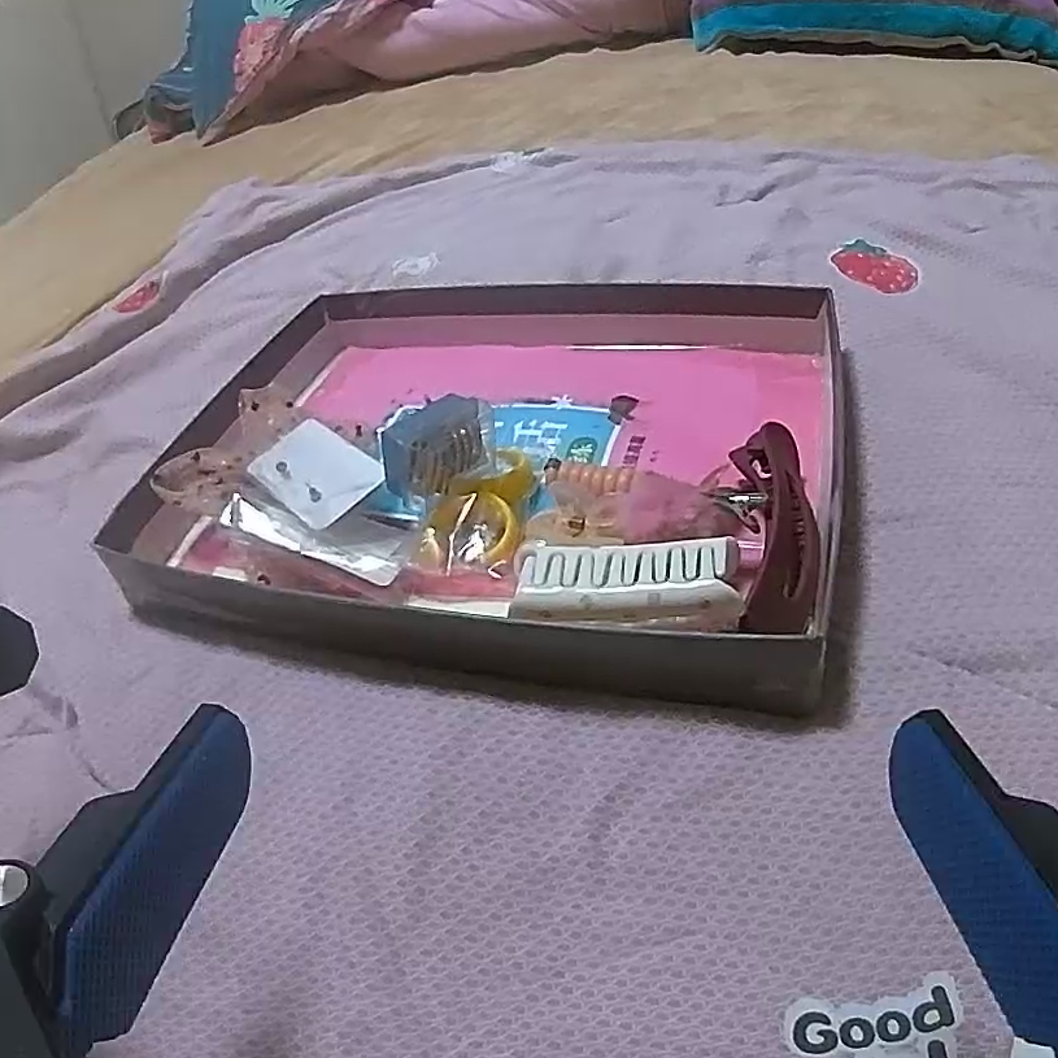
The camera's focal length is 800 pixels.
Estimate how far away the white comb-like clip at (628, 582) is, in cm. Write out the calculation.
Actual span ≈ 6.7 cm
Endpoints: (518, 582), (728, 582)
Span in the image = 728 − 518 = 210 px
Distance from the camera = focal length × actual span ÷ span in the image = 800 × 6.7 ÷ 210 = 25.5 cm
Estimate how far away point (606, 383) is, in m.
0.404
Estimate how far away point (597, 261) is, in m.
0.502
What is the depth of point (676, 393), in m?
0.388
